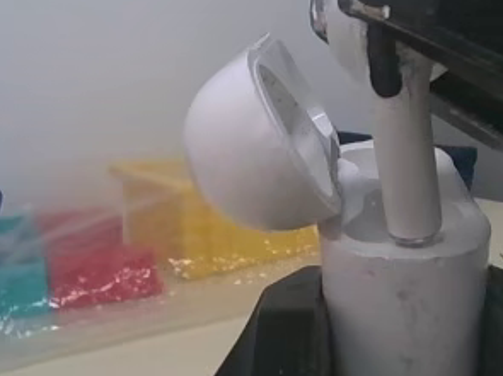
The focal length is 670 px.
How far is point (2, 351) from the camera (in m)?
0.348
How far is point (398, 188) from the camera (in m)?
0.072
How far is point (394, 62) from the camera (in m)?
0.066
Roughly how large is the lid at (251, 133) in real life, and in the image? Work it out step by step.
Actual span ≈ 2.0 cm
Edge pixels: (216, 73), (306, 225)
Span in pixels = √((306 − 216)² + (225 − 73)²) = 177 px
